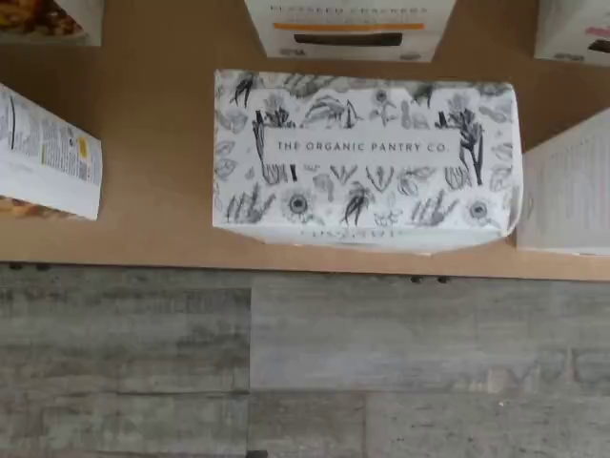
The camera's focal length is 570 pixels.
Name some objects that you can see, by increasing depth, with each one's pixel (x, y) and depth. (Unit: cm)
white food box: [380, 165]; 22.4 cm
white food box: [567, 195]; 31.4 cm
white food box: [50, 168]; 34.2 cm
white food box: [569, 31]; 36.0 cm
white food box: [412, 31]; 36.0 cm

